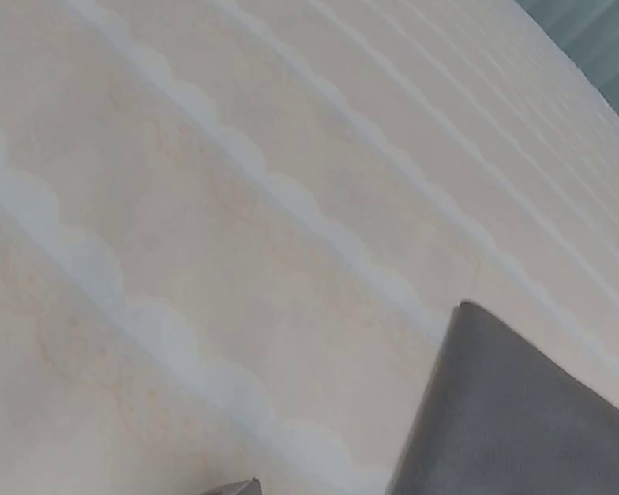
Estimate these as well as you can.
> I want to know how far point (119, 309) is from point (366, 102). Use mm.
174
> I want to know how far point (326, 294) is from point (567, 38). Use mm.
1438
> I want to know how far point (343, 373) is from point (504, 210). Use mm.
170
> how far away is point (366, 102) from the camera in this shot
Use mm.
232
